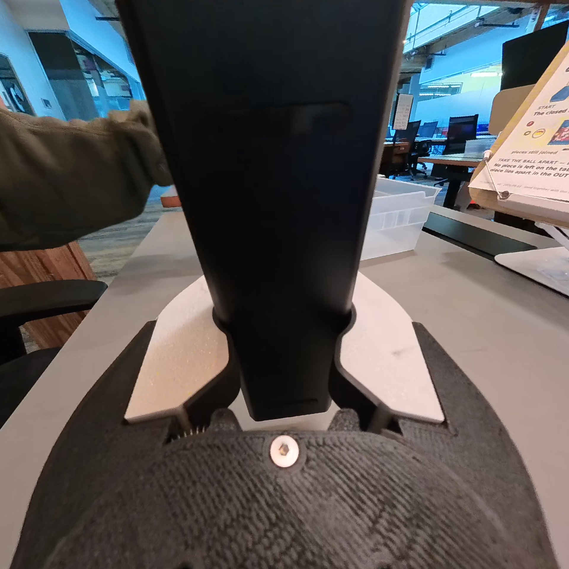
### Looking at this photo, what's the depth of the surface at <375, 391> (cm)?
6.6 cm.

### Compute the norm of the vector from the surface at <450, 18> to the surface at <59, 319>. Report lengths in cm.
800.5 cm.

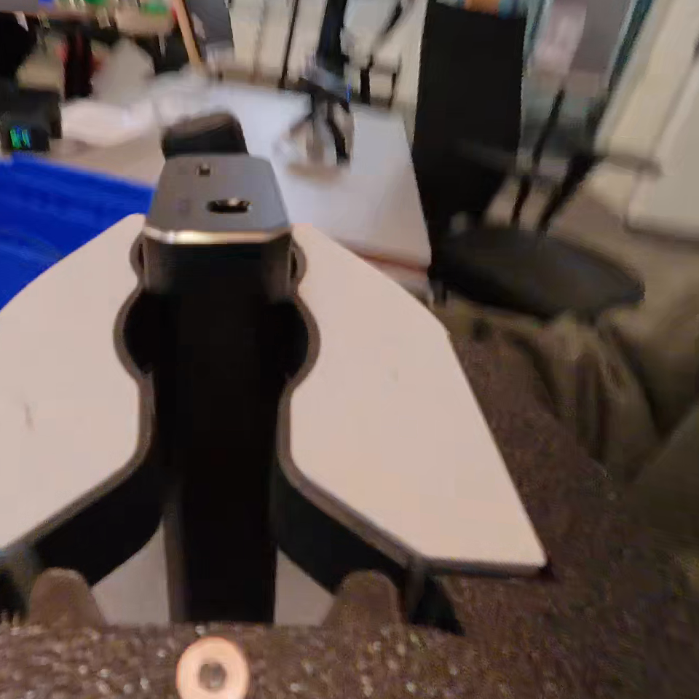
### Looking at this photo, what's the depth of the surface at <219, 389> (cm)?
10.5 cm.

### Compute the norm of the vector from the surface at <609, 111> to the surface at <376, 120>. Report lengths in cm.
357.3 cm.

